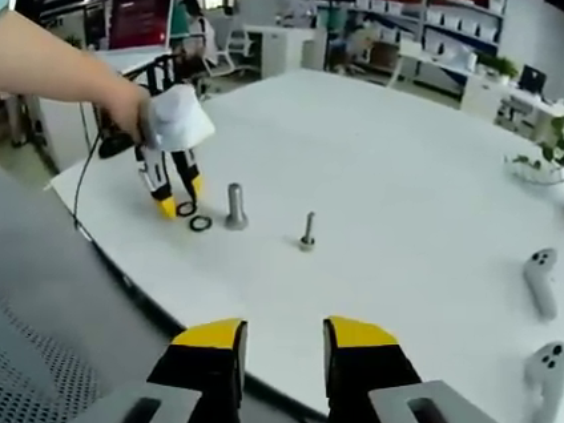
Estimate the camera's range to the surface at (184, 71).
(A) 251 centimetres
(B) 424 centimetres
(C) 718 centimetres
(D) 148 centimetres

(A) 251 centimetres

Taking the surface at (80, 234) as the reference, how far behind it is the surface at (398, 9) in depth?
(A) 253 centimetres
(B) 364 centimetres

(B) 364 centimetres

For this image, determine the depth of the surface at (145, 148).
(A) 32 centimetres
(B) 50 centimetres

(A) 32 centimetres

What's the spatial distance between the surface at (382, 21) and the surface at (145, 148)?
(A) 289 centimetres
(B) 1157 centimetres
(C) 579 centimetres
(D) 2313 centimetres

(C) 579 centimetres

How much further from the camera does the surface at (382, 21) appear to be than the surface at (162, 181)?
(A) 397 centimetres
(B) 864 centimetres
(C) 4097 centimetres
(D) 1881 centimetres

(A) 397 centimetres

Next, the distance between the surface at (162, 181) and the surface at (80, 234).
(A) 19 centimetres
(B) 32 centimetres

(A) 19 centimetres

Can you tell how far the surface at (291, 193) is from the camera?
(A) 84 centimetres
(B) 15 centimetres
(C) 47 centimetres
(D) 26 centimetres

(C) 47 centimetres

